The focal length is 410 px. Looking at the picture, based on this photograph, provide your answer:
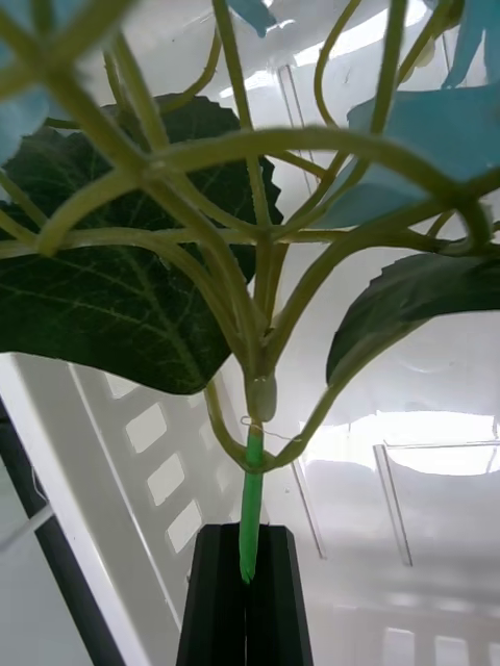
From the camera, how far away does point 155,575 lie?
0.165m

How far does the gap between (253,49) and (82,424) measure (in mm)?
167

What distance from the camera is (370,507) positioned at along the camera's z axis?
21.5 centimetres

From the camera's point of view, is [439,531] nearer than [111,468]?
No

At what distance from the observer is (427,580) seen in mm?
216

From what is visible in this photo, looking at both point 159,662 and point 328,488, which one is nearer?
point 159,662

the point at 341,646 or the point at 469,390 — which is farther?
the point at 341,646

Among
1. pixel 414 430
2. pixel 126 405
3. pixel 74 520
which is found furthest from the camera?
pixel 414 430

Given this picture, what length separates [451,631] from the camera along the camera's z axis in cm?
21.0

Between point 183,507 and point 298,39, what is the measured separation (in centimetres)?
20.4

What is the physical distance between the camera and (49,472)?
0.141 meters

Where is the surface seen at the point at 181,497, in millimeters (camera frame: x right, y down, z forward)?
(-30, 75, 184)

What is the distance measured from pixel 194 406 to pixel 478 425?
13.0 cm

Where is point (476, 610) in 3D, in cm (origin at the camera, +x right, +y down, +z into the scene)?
(11.9, 14.4, 21.0)

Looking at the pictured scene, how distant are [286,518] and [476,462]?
110 mm

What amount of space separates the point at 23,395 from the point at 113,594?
82 millimetres

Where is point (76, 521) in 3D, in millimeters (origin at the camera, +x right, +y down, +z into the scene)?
(-61, 67, 144)

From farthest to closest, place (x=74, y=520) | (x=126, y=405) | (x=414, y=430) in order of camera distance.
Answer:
(x=414, y=430) > (x=126, y=405) > (x=74, y=520)

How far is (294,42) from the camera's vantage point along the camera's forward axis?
163 mm

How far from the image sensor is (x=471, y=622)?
0.685 ft

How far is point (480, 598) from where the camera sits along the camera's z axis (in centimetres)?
20.7

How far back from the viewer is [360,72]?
6.23 inches

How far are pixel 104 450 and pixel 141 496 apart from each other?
0.027 m
